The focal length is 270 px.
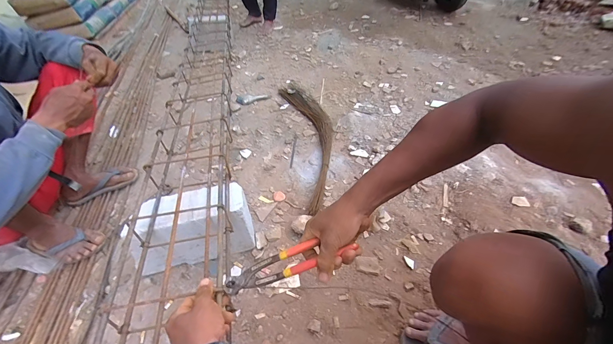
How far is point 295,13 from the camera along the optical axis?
2310 mm

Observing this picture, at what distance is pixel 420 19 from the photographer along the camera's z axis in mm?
1998

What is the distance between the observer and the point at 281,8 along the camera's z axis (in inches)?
96.35

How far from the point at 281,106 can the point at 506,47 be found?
51.54 inches

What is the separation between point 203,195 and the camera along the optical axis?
0.690 meters

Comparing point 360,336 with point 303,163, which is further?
point 303,163

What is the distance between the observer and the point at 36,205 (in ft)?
2.662

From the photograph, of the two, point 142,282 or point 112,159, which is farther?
point 112,159

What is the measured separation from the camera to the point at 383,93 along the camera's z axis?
1.315 m

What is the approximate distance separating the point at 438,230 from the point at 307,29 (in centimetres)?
177.2

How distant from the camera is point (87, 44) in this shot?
0.743 m

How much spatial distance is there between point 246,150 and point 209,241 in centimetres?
56.3

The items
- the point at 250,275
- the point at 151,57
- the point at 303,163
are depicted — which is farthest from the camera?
the point at 151,57

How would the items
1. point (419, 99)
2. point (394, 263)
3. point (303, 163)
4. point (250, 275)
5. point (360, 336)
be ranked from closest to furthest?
point (250, 275) < point (360, 336) < point (394, 263) < point (303, 163) < point (419, 99)

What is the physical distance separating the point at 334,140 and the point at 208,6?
4.940ft

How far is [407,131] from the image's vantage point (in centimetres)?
111.7

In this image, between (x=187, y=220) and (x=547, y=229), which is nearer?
(x=187, y=220)

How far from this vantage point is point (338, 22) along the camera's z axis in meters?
2.093

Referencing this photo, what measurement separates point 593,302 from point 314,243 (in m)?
0.317

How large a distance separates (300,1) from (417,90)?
1.774 metres

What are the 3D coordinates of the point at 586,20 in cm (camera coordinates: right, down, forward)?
(169.9, -92.0, 166.0)

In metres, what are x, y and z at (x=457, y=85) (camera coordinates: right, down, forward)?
(0.713, -0.408, 1.290)

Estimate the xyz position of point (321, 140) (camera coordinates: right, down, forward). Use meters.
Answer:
(0.061, -0.125, 1.093)
